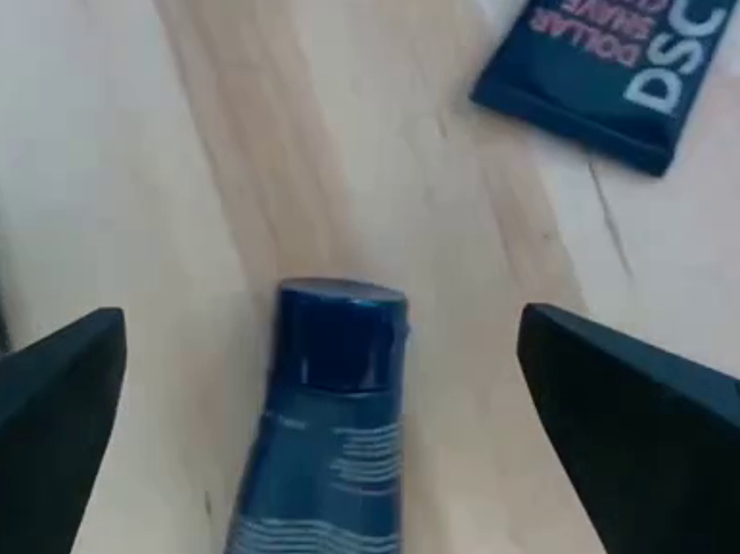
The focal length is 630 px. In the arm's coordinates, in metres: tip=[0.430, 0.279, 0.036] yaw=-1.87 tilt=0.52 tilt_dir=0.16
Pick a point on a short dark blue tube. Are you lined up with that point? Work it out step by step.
Short dark blue tube: at (321, 420)
Going straight down, the gripper lands at: (349, 341)
Gap right in the image: about -0.006 m
Gap up in the image: about -0.015 m
Image right, in the arm's axes = (cos(yaw), sin(yaw)) = (cos(-1.87), sin(-1.87)) = (-0.295, -0.956)
Image up, in the arm's axes = (-sin(yaw), cos(yaw)) = (0.956, -0.295)
Move = gap right * image right + gap up * image up = -0.006 * (-0.295, -0.956) + (-0.015) * (0.956, -0.295) = (-0.013, 0.010) m
Target = tip + move = (0.430, 0.279) + (-0.013, 0.010) = (0.417, 0.289) m
Distance to move = sqrt((-0.013)^2 + 0.010^2) = 0.016 m
Lined up (within 0.02 m)? 0.016 < 0.02, so yes
